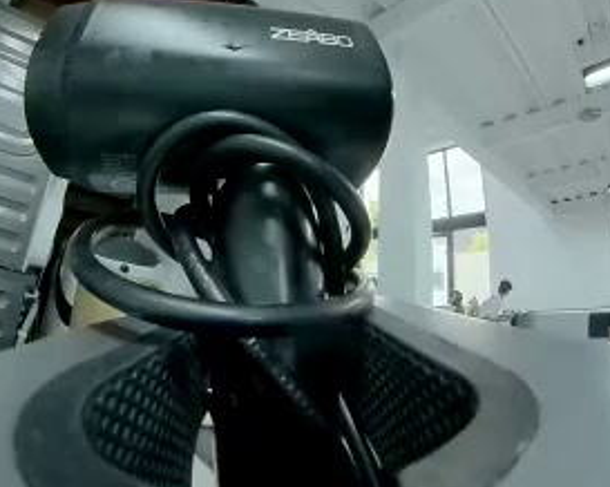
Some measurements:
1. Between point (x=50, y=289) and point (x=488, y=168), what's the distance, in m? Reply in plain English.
Just about 4.12 meters.
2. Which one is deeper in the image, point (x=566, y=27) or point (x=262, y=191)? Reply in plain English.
Point (x=566, y=27), by depth.
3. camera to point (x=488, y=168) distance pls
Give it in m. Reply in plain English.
Somewhere near 3.60 meters.
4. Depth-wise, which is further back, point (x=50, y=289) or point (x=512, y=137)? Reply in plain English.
Point (x=512, y=137), by depth.
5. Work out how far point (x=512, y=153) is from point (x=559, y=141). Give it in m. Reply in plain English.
My estimate is 0.57 meters.
